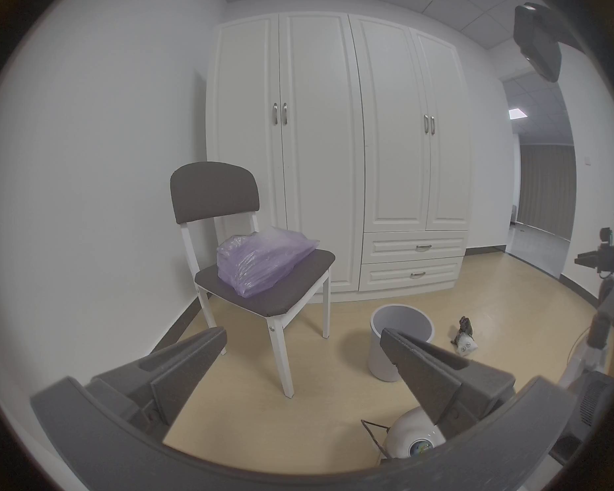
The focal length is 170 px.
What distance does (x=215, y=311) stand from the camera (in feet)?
3.125

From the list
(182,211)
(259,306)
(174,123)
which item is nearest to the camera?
(259,306)

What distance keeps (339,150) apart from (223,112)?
61.6 cm

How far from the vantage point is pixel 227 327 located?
0.831 metres

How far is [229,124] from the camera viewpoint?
0.691 m

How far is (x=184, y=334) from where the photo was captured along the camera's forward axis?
736 mm

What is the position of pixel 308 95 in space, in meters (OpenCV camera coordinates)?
(0.013, -0.721, 0.660)

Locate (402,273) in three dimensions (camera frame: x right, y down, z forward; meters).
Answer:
(0.589, 0.171, 0.968)

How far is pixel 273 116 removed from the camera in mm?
688

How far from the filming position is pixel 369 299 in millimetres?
1030

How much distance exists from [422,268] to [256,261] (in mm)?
1030

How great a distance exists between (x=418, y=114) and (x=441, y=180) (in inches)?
15.18

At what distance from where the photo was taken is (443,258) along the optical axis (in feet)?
3.098

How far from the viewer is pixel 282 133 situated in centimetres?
72.0

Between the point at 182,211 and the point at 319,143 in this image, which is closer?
the point at 182,211

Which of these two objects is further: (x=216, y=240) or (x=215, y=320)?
(x=216, y=240)

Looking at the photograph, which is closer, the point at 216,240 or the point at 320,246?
the point at 320,246

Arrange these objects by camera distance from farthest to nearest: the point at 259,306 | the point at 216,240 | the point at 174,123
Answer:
1. the point at 216,240
2. the point at 174,123
3. the point at 259,306

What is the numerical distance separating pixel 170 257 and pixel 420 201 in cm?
137.9

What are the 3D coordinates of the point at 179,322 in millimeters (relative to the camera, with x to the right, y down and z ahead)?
(-685, 419, 738)

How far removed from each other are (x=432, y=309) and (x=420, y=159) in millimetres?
868

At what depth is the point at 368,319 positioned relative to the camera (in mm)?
875

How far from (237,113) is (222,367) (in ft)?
3.871
